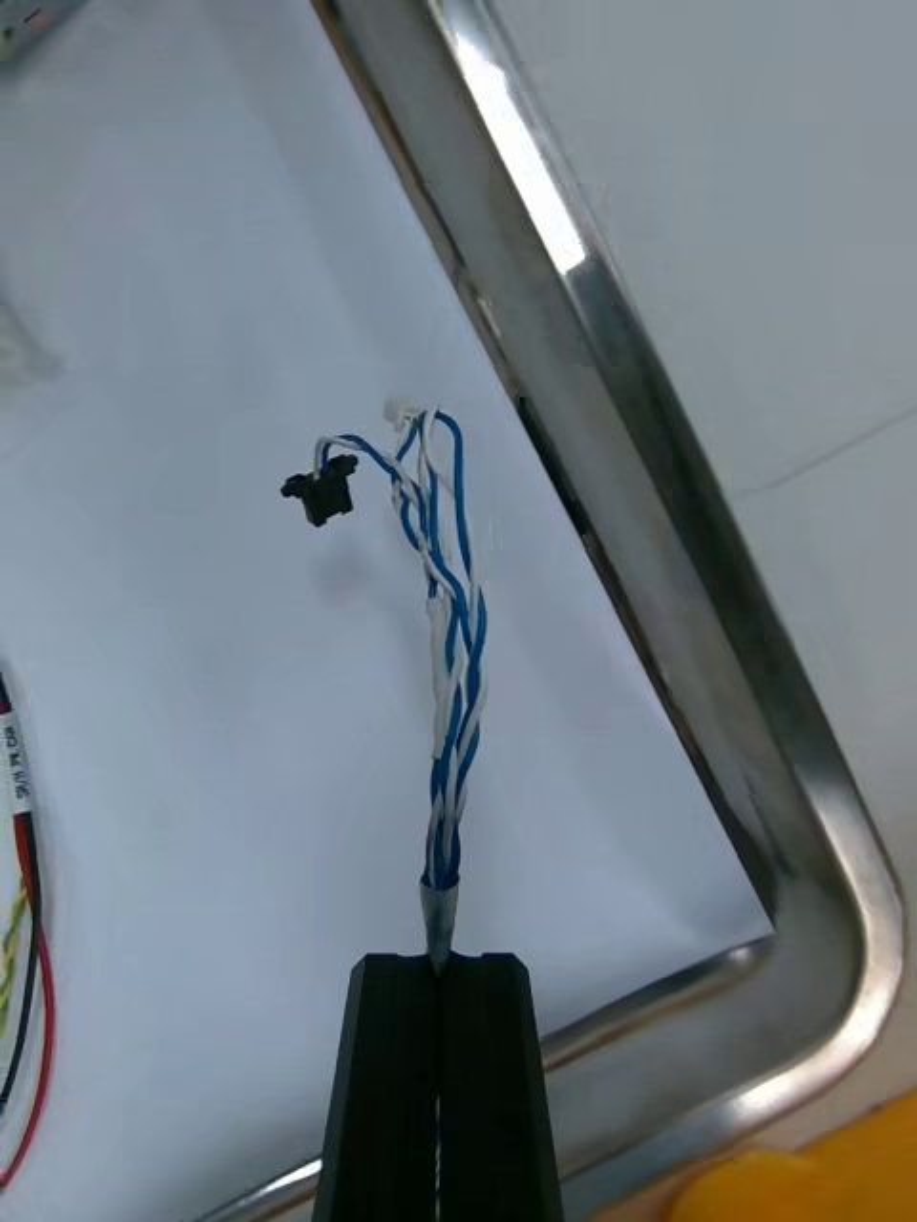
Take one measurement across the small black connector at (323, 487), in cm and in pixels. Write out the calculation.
Real span ≈ 1.0 cm
Edge pixels: (317, 473), (336, 514)
Span in the image = √((336 - 317)² + (514 - 473)²) = 45 px
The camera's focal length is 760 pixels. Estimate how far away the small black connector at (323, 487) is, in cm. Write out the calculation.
Distance = focal length × real span / span in the image = 760 × 1.0 / 45 = 16.9 cm
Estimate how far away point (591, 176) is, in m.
0.174
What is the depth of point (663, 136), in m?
0.174
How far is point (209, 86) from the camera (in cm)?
16.6
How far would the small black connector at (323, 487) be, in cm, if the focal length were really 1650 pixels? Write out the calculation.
Distance = focal length × real span / span in the image = 1650 × 1.0 / 45 = 36.7 cm
